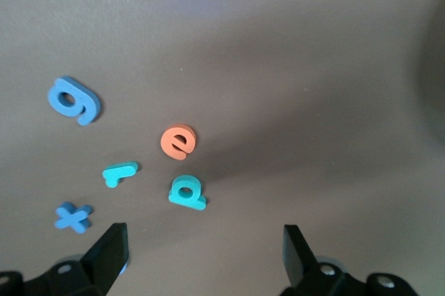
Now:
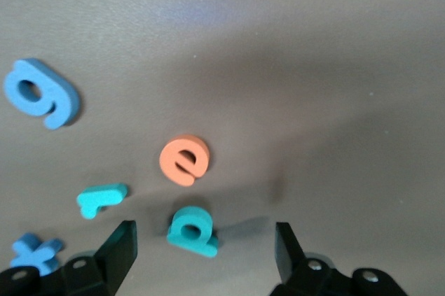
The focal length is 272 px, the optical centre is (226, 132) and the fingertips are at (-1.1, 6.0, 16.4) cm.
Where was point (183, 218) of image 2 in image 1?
[180, 183]
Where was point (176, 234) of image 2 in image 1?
[175, 194]
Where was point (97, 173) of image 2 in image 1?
[116, 154]
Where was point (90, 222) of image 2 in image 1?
[112, 190]
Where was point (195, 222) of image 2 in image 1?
[188, 186]
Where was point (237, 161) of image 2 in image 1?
[216, 140]
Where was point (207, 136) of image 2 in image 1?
[194, 124]
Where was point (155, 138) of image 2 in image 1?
[156, 127]
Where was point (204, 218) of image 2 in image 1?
[195, 182]
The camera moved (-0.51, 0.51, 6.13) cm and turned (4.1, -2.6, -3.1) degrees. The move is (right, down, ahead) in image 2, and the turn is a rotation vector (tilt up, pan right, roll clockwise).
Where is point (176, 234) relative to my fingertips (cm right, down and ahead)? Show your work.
Same point in image 1: (175, 194)
Lens distortion: small
With the camera's turn undone = (175, 194) rotated by (-4.1, 2.6, 3.1) degrees = (183, 212)
Parallax in y = 212 - 234 = -22 px
Pixels from centre = 212 - 132 = 80 px
Depth = (focal length * move down - pixels from centre * move ahead) / parallax = (272 * 0.51 - 80 * 6.13) / (-22) = (138.72 - 490.4) / (-22) = -351.68 / (-22) = 16.0 cm
Right of the camera = (x - centre x) * depth / focal length = (176 - 226) * 16.0 / 272 = -2.9 cm
Down from the camera = (y - centre y) * depth / focal length = (234 - 132) * 16.0 / 272 = 6.0 cm
Offset = (right, down, depth) - fingertips = (-2.9, 6.0, 16.0) - (-1.1, 6.0, 16.4) = (-1.8, 0.0, -0.4) cm
Is that point where the fingertips would close? yes
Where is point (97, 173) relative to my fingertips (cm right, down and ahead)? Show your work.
Same point in image 1: (116, 154)
Lens distortion: small
With the camera's turn undone = (116, 154) rotated by (-4.1, 2.6, 3.1) degrees = (128, 168)
Parallax in x = 128 - 97 = 31 px
Pixels from centre = 128 - 226 = -98 px
Depth = (focal length * move right - pixels from centre * move ahead) / parallax = (272 * (-0.51) - (-98) * 6.13) / 31 = (-138.72 - (-600.74)) / 31 = 462.02 / 31 = 14.9 cm
Right of the camera = (x - centre x) * depth / focal length = (97 - 226) * 14.9 / 272 = -7.1 cm
Down from the camera = (y - centre y) * depth / focal length = (173 - 132) * 14.9 / 272 = 2.2 cm
Offset = (right, down, depth) - fingertips = (-7.1, 2.2, 14.9) - (-1.1, 6.0, 16.4) = (-6.0, -3.8, -1.5) cm
Is that point where the fingertips would close? no
